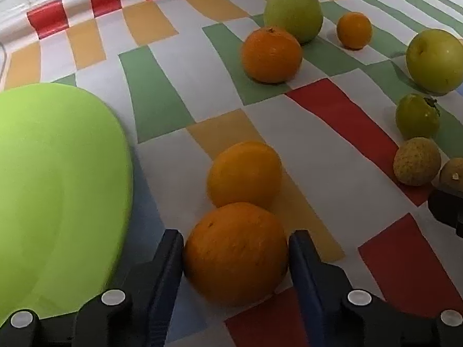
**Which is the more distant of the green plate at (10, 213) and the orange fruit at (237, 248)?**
The green plate is deeper.

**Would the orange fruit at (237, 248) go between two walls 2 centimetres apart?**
nope

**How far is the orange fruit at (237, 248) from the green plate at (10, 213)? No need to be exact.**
That's roughly 14 centimetres.

